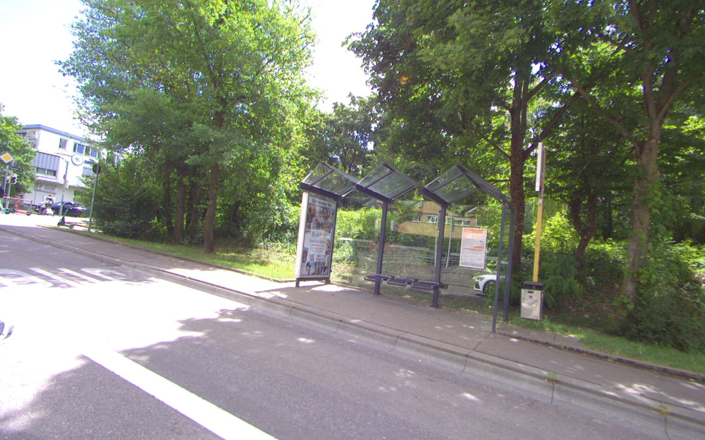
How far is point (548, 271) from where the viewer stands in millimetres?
10386

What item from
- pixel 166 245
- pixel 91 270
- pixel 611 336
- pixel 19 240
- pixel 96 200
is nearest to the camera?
pixel 611 336

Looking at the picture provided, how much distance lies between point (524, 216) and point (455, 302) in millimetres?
3596

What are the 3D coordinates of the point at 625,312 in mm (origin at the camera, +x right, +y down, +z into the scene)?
(5656, 1660, 7548)

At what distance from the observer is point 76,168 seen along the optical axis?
50.2 m

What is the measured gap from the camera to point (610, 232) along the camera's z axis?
17745 mm

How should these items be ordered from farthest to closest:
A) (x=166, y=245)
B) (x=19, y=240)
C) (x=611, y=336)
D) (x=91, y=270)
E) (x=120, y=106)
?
(x=166, y=245)
(x=19, y=240)
(x=120, y=106)
(x=91, y=270)
(x=611, y=336)

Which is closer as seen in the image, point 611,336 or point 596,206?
point 611,336

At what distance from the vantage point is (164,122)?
10.6 metres

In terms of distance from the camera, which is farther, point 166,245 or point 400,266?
point 166,245

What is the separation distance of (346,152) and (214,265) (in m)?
22.6

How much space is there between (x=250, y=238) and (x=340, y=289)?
9465 millimetres

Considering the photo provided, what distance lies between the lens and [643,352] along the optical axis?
5.87 m

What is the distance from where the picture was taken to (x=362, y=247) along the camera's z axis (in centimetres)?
1478

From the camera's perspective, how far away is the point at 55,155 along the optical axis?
47.1m

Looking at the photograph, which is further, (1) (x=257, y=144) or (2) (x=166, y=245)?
(2) (x=166, y=245)

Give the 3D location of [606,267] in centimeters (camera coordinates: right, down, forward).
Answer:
(765, 108, 1096)

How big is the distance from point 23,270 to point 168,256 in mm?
4272

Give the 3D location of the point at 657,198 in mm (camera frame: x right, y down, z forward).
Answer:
(5624, -553, 6722)

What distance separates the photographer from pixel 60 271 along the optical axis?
25.1 ft

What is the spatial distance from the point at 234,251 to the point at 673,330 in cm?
1497

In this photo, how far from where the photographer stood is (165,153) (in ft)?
41.2

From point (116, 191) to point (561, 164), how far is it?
1693 cm
